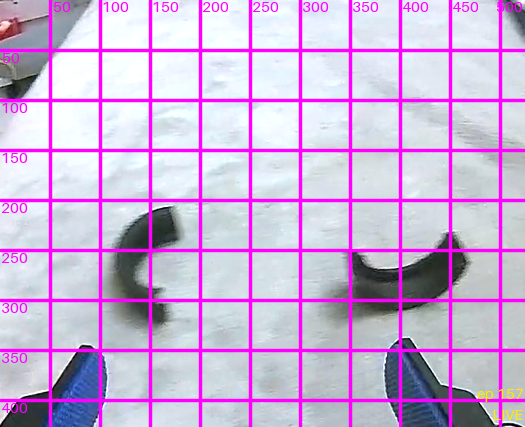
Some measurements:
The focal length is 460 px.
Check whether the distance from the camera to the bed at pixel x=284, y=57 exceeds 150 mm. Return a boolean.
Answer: true
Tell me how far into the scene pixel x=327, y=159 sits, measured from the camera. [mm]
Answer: about 258 mm
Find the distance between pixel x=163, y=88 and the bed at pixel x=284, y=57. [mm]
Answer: about 99 mm
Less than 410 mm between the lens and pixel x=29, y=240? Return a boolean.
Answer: true
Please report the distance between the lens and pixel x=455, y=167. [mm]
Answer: about 252 mm
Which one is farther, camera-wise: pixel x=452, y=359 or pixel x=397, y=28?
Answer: pixel x=397, y=28
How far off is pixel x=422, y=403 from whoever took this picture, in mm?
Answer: about 88 mm
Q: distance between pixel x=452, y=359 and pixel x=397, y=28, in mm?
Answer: about 335 mm
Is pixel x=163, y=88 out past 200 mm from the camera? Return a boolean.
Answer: true
